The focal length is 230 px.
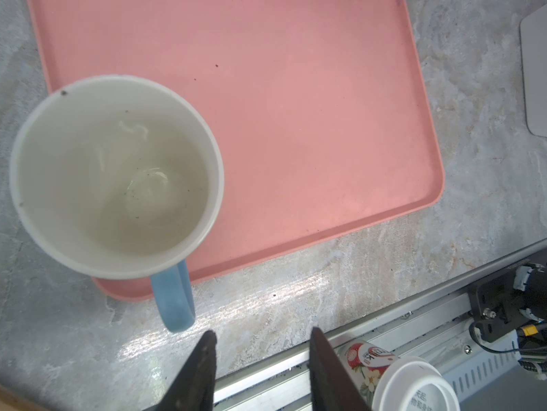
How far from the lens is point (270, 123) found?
227 mm

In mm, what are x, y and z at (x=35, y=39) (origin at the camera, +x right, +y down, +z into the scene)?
(-186, -121, 170)

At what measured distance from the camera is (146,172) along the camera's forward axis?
176 millimetres

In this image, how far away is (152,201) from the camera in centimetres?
17.9

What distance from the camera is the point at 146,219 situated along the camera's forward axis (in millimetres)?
177

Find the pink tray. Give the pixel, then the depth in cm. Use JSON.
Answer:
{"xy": [290, 107], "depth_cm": 23.6}

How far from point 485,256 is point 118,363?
431 mm

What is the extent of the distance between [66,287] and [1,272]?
4.2cm

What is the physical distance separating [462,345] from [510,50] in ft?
1.264

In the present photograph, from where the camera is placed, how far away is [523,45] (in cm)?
36.0

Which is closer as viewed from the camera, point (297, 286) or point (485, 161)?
point (297, 286)

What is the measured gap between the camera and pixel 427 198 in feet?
0.937

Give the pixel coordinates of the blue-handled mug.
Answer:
(117, 173)

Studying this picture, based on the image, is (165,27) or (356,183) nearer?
(165,27)

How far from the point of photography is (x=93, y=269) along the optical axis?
8.6cm

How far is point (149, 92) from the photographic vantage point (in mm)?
100

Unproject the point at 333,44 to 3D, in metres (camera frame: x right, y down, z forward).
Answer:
(0.064, -0.164, 0.257)

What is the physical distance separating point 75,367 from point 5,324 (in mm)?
56
